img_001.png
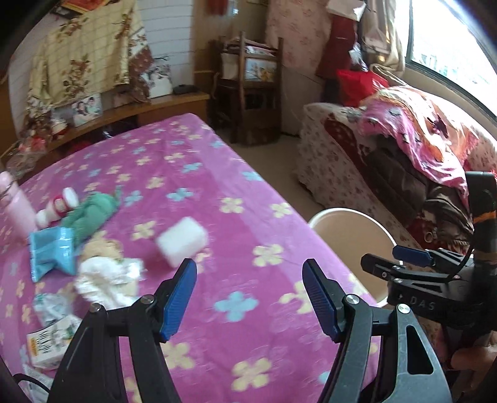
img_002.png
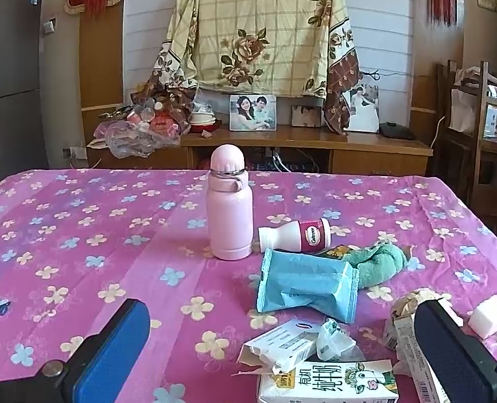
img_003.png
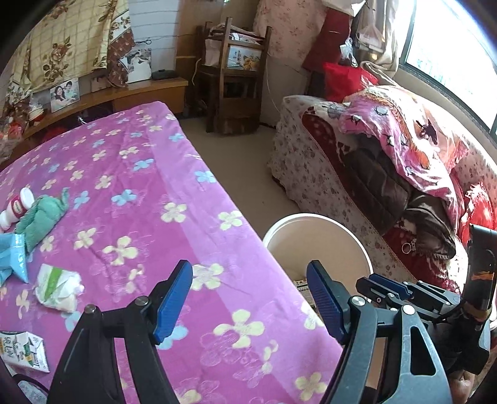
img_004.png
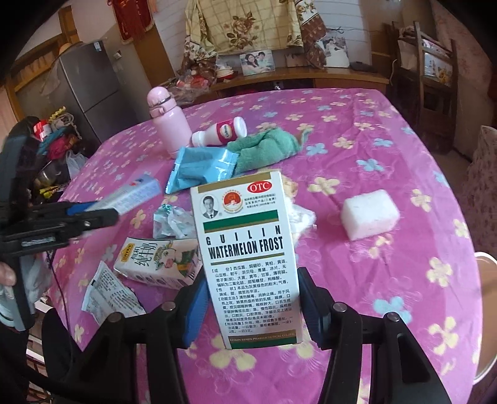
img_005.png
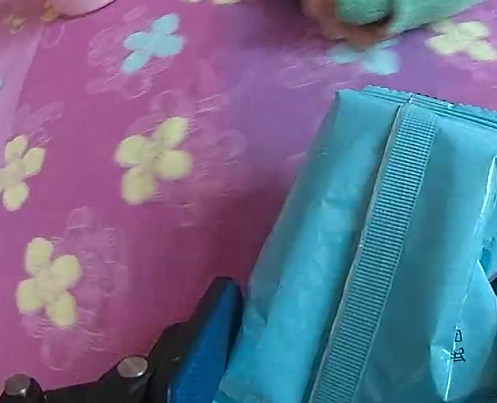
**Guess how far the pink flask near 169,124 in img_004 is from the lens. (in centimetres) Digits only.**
32.7

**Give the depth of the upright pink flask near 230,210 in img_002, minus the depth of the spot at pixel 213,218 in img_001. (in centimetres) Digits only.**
15.2

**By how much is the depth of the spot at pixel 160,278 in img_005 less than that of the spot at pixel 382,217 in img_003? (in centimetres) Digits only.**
33.3

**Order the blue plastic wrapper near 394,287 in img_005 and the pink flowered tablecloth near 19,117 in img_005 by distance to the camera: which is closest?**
blue plastic wrapper

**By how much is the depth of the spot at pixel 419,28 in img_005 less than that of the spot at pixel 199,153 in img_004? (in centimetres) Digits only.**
9.9

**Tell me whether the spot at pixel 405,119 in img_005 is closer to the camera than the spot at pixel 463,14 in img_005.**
yes

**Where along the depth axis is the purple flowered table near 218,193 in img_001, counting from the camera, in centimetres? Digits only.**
33.4

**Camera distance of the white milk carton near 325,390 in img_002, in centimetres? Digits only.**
21.7

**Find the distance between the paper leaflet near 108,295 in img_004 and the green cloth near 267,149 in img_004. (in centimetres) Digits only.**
29.4

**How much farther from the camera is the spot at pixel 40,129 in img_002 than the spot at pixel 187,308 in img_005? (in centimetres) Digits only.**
151.0

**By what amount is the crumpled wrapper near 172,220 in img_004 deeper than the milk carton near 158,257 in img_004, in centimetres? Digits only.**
3.1

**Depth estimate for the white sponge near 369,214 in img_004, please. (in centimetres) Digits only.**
16.2

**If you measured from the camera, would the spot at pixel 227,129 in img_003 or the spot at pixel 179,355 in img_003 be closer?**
spot at pixel 179,355 in img_003

